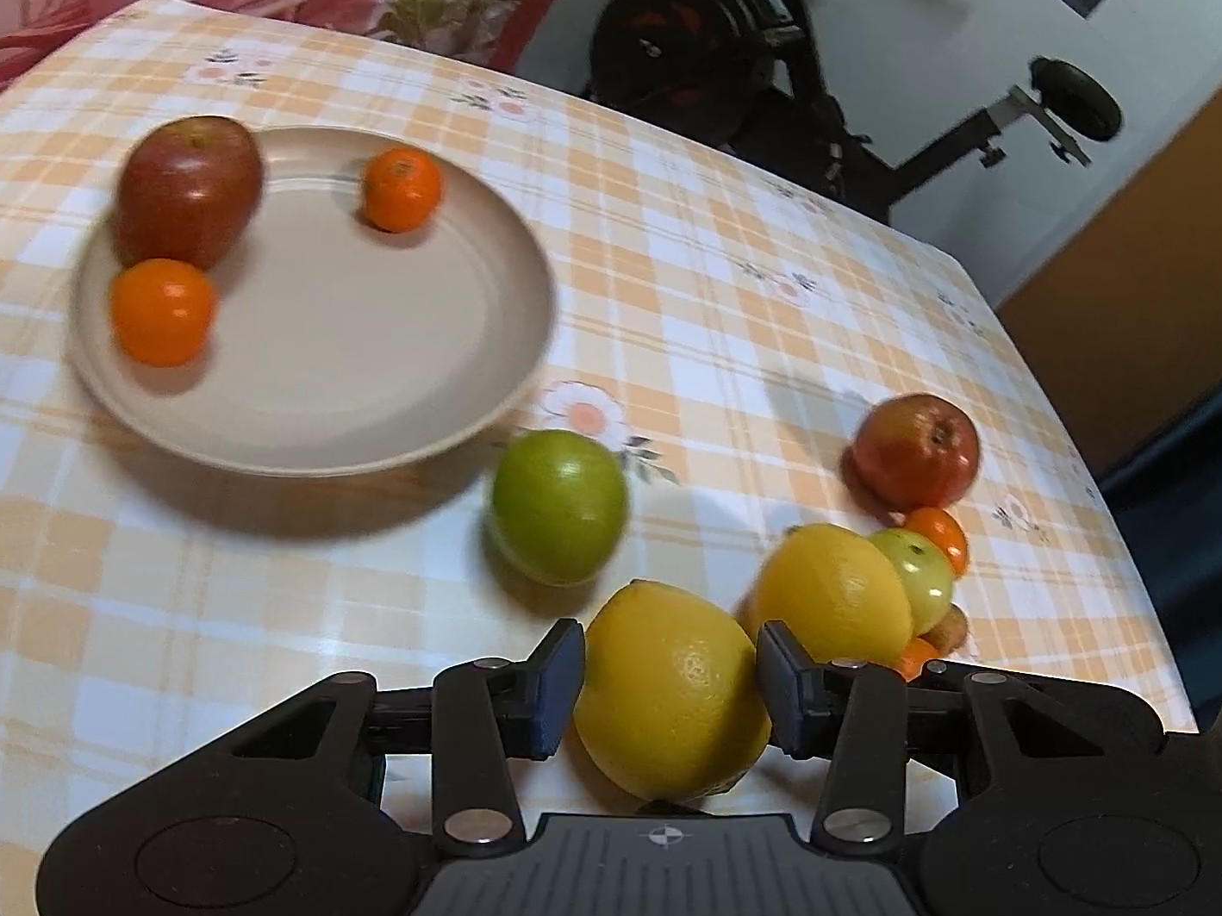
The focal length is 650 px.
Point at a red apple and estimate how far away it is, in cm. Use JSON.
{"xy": [918, 450], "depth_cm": 28.7}
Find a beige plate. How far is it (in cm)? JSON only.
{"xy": [358, 349], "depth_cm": 21.9}
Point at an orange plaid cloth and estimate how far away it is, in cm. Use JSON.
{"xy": [735, 318], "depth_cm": 35.5}
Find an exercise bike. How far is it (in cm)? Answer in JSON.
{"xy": [688, 46], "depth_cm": 117.0}
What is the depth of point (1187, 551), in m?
0.589
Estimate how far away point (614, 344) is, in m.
0.294
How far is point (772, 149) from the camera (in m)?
1.230
